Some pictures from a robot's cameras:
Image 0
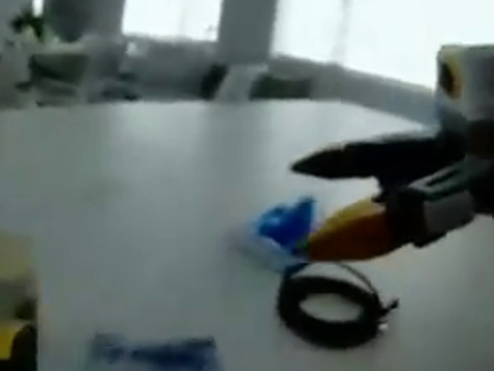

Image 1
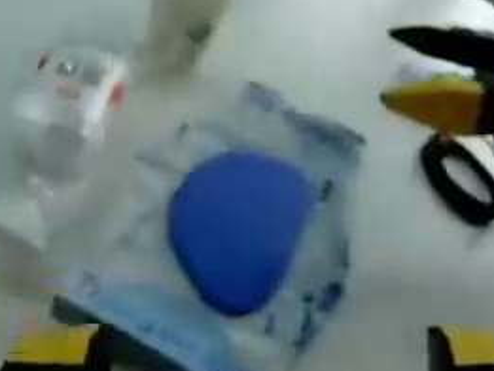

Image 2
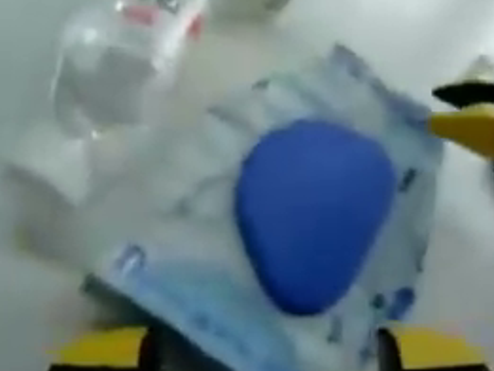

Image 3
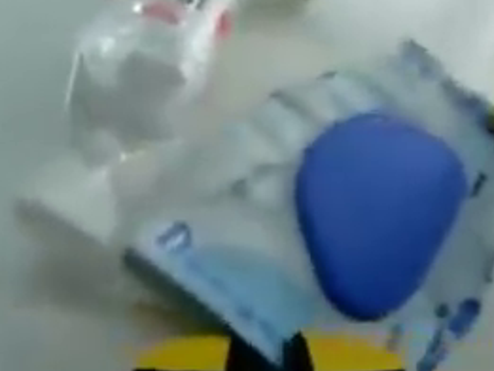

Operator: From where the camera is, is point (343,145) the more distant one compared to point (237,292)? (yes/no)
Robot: Yes
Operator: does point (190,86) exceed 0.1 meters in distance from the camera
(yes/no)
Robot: Yes
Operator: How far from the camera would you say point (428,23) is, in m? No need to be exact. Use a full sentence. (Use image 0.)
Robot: The camera is separated from point (428,23) by 2.2 meters.
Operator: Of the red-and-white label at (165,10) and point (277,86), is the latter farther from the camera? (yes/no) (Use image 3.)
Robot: Yes
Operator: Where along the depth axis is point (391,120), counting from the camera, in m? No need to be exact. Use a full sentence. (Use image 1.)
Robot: Point (391,120) appears at a camera distance of 0.4 meters.
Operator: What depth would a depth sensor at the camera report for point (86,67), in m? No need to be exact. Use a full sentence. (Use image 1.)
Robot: From the lens, point (86,67) is about 0.2 meters away.
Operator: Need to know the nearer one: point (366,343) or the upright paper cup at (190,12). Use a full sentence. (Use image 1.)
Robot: Comparing how far point (366,343) and the upright paper cup at (190,12) are from the camera, the nearer is point (366,343).
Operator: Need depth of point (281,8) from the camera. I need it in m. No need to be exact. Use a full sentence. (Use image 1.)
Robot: The camera depth at point (281,8) is 0.5 meters.
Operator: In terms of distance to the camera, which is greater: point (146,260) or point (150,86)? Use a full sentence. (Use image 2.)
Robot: When point (146,260) and point (150,86) are compared by camera distance, the farther is point (150,86).
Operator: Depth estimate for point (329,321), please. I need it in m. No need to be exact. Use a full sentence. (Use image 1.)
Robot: The range from the camera to point (329,321) is 0.2 meters.
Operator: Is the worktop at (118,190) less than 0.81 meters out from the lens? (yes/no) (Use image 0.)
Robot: Yes
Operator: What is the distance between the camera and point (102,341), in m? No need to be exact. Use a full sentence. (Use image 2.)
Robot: The camera is separated from point (102,341) by 0.1 meters.
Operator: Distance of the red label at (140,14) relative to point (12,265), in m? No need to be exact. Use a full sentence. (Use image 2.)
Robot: The direct distance between point (12,265) and the red label at (140,14) works out to 0.1 meters.
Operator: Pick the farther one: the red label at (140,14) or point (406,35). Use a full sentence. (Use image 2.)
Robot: Of the pair the red label at (140,14) and point (406,35), the one farther out is point (406,35).
